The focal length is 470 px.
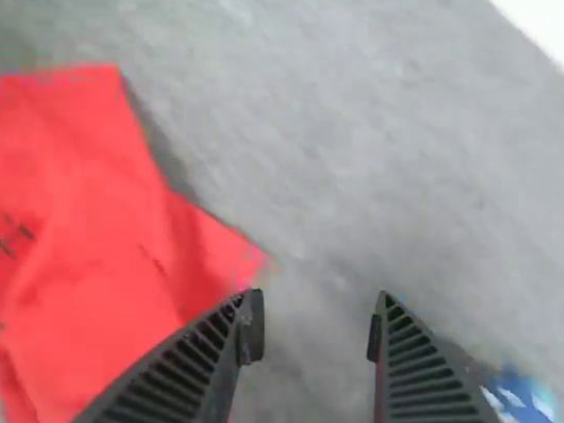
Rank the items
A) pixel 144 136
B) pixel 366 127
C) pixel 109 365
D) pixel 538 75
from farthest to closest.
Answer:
pixel 538 75, pixel 366 127, pixel 144 136, pixel 109 365

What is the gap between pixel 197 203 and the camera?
28.0 cm

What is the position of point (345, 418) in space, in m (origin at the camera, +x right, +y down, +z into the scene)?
(0.039, 0.127, 0.282)

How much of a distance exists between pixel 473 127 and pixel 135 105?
0.773 ft

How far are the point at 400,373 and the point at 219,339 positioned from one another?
4.4cm

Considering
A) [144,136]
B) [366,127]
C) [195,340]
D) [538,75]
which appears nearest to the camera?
[195,340]

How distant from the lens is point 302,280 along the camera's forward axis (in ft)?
0.949

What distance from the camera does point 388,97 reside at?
329mm

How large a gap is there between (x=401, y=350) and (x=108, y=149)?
20.0 centimetres

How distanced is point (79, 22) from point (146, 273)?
0.500 feet

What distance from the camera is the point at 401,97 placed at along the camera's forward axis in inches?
13.06

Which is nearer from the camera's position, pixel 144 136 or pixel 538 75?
pixel 144 136

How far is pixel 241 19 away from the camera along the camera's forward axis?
0.307m

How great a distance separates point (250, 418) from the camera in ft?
0.880

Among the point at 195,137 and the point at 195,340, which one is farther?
the point at 195,137

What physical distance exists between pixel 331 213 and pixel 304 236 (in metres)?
0.024

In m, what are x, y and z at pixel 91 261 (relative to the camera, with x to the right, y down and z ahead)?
(-0.097, 0.026, 0.242)

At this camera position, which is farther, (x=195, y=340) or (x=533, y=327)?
(x=533, y=327)

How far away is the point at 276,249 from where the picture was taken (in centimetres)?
28.8

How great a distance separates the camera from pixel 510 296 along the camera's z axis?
0.329 meters

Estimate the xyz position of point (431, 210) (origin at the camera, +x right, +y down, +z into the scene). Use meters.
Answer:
(0.104, -0.001, 0.323)

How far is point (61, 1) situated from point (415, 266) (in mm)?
270

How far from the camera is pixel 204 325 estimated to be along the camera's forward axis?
0.117m
